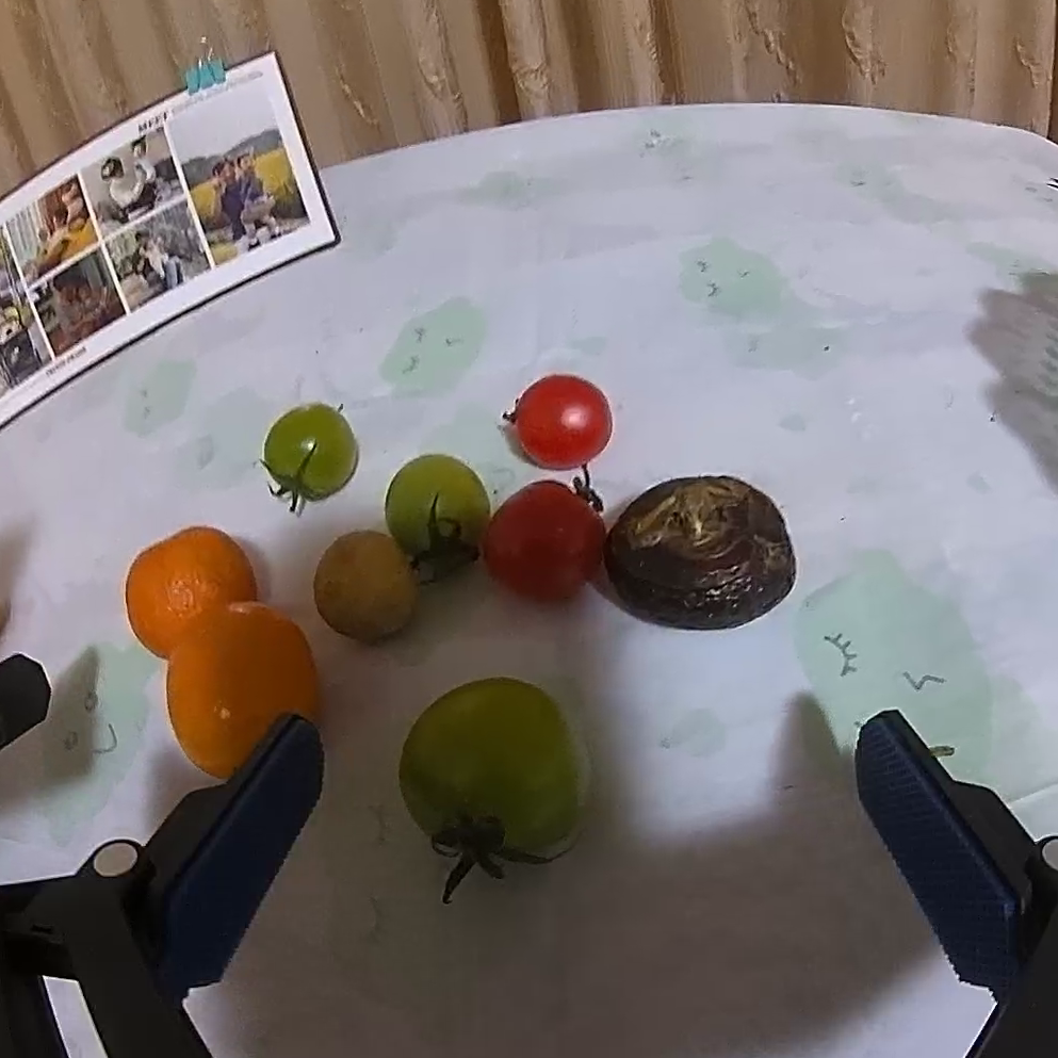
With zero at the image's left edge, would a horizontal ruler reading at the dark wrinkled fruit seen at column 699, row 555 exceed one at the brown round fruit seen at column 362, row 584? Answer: yes
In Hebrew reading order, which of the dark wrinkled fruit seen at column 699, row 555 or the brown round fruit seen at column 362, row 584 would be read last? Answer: the brown round fruit
